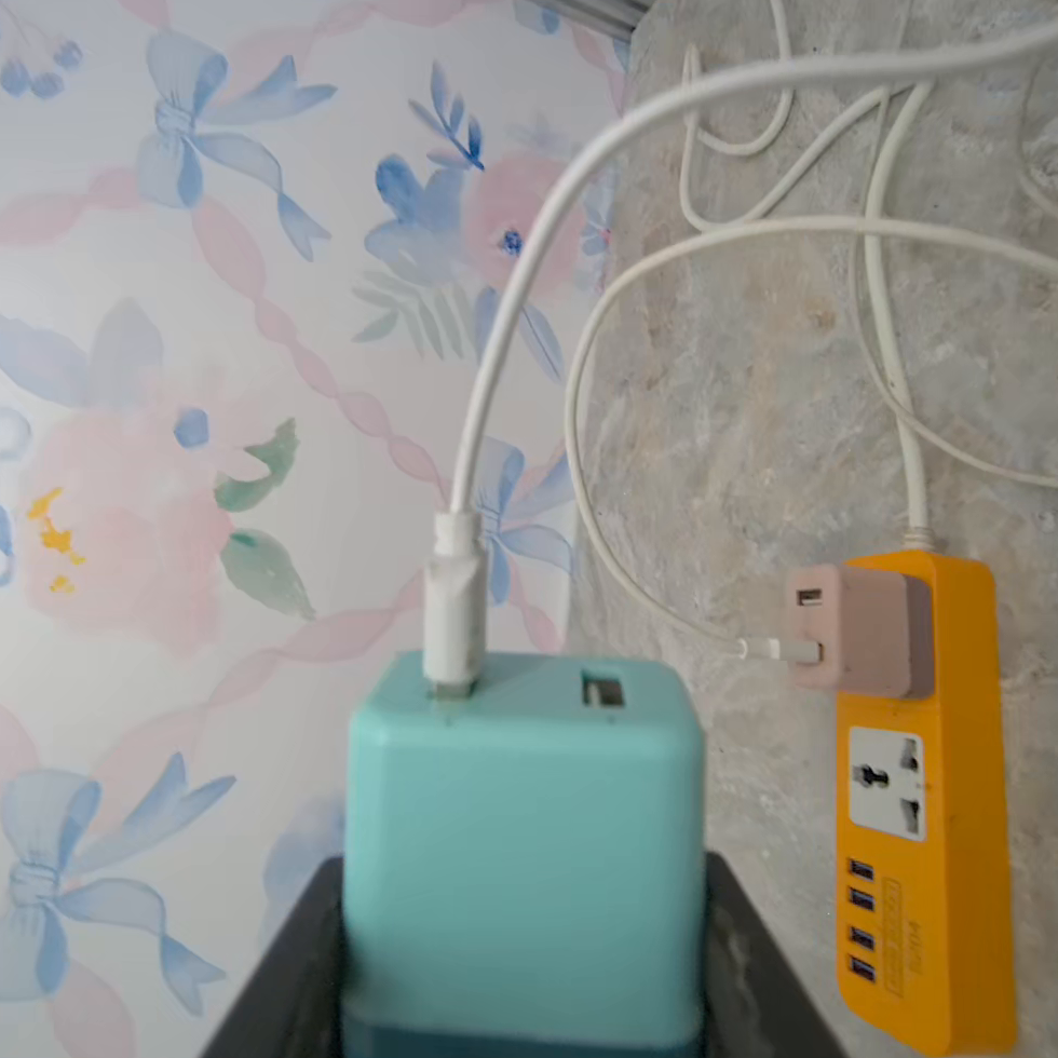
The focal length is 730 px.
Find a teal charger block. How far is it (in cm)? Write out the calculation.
Position in the image: (526, 796)
Endpoints: (344, 880), (703, 880)
Size in the image = 703 - 344 = 359 px
Actual size ≈ 4.1 cm
Depth = focal length · actual size / size in the image = 730 · 4.1 / 359 = 8.3 cm
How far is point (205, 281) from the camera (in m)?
0.601
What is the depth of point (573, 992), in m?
0.080
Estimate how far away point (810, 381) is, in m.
0.393
